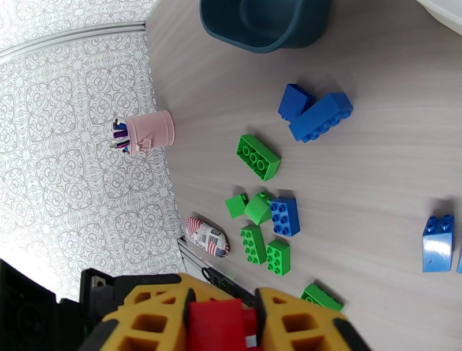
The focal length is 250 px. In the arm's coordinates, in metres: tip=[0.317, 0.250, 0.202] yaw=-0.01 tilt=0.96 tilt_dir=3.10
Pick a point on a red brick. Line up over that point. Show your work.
Red brick: pixel (216, 332)
Where the gripper would land: (394, 179)
Gap right in the image ≈ 0.013 m (measured in the arm's xy plane; from this camera angle, the point appears left of the landing spot)
Gap up in the image ≈ 0.008 m (measured in the arm's xy plane; from this camera angle, the point appears below the landing spot)
Image right, in the arm's axes = (cos(yaw), sin(yaw)) = (cos(-0.01), sin(-0.01)) = (1.000, -0.010)
Image up, in the arm's axes = (-sin(yaw), cos(yaw)) = (0.010, 1.000)
Move = gap right × image right + gap up × image up = 0.013 × (1.000, -0.010) + 0.008 × (0.010, 1.000) = (0.013, 0.008) m
Goal = tip + move = (0.317, 0.250) + (0.013, 0.008) = (0.330, 0.258) m
Distance to move = √(0.013² + 0.008²) = 0.015 m
Lined up already (within 0.02 m)? 0.015 < 0.02, so yes
